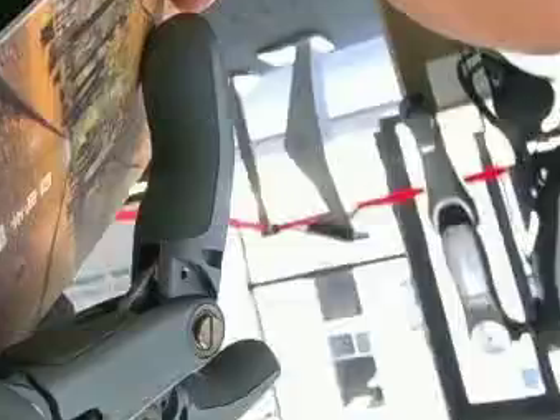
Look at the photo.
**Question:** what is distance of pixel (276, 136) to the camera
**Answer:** 3.694m

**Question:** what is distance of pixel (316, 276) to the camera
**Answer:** 4.791m

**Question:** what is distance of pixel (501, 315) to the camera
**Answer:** 1.670m

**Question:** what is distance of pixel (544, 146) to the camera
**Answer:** 1.760m

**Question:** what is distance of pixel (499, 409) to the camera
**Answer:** 4.320m

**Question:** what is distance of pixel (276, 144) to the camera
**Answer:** 3.694m

